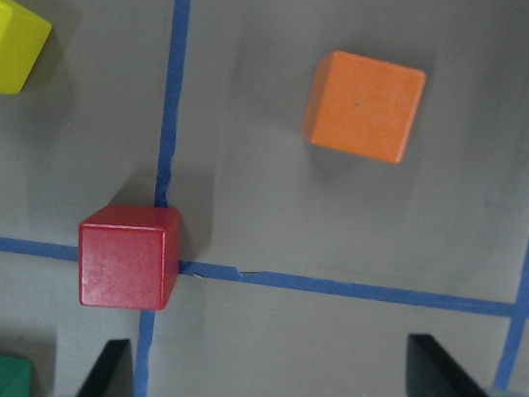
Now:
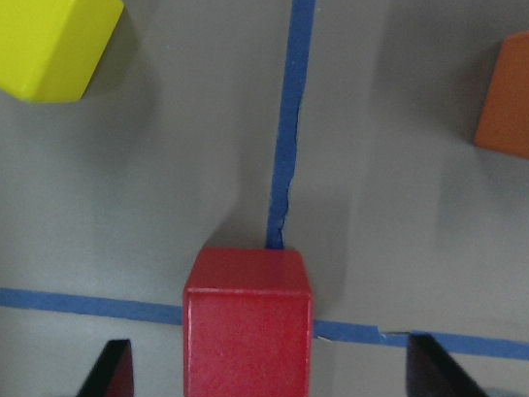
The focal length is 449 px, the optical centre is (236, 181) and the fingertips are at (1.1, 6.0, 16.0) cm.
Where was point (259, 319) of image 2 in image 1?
[132, 246]
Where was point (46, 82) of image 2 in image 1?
out of view
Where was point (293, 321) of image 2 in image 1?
[155, 248]
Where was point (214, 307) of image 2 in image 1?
[100, 237]
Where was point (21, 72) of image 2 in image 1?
out of view
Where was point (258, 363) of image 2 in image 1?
[131, 278]
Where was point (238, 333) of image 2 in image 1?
[116, 256]
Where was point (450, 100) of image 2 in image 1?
[283, 103]
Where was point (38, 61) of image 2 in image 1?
out of view
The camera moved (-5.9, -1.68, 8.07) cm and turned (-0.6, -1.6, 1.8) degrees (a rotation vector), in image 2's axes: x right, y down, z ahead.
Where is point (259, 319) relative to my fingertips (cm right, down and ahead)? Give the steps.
In image 1: (132, 246)
Lens distortion: small
Corrected for the turn = (132, 246) rotated by (0.6, 1.6, -1.8) degrees = (147, 244)
Parallax in x = 147 - 259 = -112 px
Pixels from centre = 147 - 236 = -89 px
Depth = (focal length * move right - pixels from centre * move ahead) / parallax = (449 * (-5.9) - (-89) * 8.07) / (-112) = (-2649.1 - (-718.23)) / (-112) = -1930.87 / (-112) = 17.2 cm
Right of the camera = (x - centre x) * depth / focal length = (259 - 236) * 17.2 / 449 = 0.9 cm
Down from the camera = (y - centre y) * depth / focal length = (319 - 181) * 17.2 / 449 = 5.3 cm
Offset = (right, down, depth) - fingertips = (0.9, 5.3, 17.2) - (1.1, 6.0, 16.0) = (-0.2, -0.7, 1.2) cm
Between the fingers? maybe
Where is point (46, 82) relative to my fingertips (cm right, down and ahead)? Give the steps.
In image 1: out of view, so can't triangulate
Estimated depth ≈ 16.3 cm
Right of the camera = (x - centre x) * depth / focal length = (46 - 236) * 16.3 / 449 = -6.9 cm
Down from the camera = (y - centre y) * depth / focal length = (82 - 181) * 16.3 / 449 = -3.6 cm
Offset = (right, down, depth) - fingertips = (-6.9, -3.6, 16.3) - (1.1, 6.0, 16.0) = (-8.0, -9.6, 0.3) cm
Between the fingers? no
